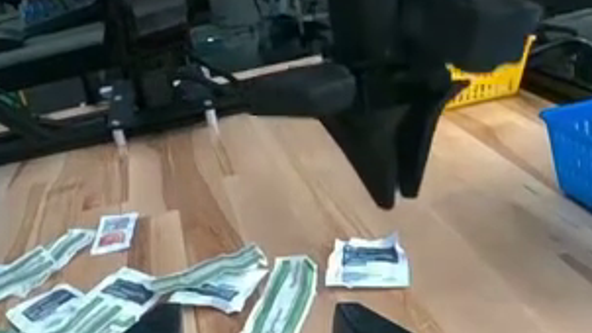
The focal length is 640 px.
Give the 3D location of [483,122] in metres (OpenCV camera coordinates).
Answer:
(0.166, -0.038, 0.613)

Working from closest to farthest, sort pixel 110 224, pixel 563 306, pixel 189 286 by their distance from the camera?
pixel 563 306, pixel 189 286, pixel 110 224

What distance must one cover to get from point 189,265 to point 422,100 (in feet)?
0.616

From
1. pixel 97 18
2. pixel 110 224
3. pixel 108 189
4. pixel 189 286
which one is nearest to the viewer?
pixel 189 286

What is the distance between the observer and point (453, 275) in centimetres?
39.3

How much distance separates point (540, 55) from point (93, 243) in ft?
1.565

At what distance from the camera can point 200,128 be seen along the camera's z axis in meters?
0.707

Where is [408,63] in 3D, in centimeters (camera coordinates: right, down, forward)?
(6.1, -5.7, 37.7)

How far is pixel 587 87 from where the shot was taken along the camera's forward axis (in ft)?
2.111

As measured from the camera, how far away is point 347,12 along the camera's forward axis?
363mm

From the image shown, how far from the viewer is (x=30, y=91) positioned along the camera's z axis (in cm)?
101.5

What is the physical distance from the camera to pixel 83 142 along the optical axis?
0.708 meters

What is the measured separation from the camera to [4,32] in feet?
3.458

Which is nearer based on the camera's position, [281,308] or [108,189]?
[281,308]

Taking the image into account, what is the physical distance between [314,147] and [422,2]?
26.7 cm

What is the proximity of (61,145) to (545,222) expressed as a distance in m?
0.510

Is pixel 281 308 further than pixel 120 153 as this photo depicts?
No

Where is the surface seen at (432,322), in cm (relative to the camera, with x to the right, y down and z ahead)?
(7.2, 8.5, 35.4)

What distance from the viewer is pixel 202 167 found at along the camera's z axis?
1.981ft

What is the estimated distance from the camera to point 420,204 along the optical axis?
1.575ft

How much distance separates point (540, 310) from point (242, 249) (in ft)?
0.629

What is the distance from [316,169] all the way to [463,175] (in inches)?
4.76
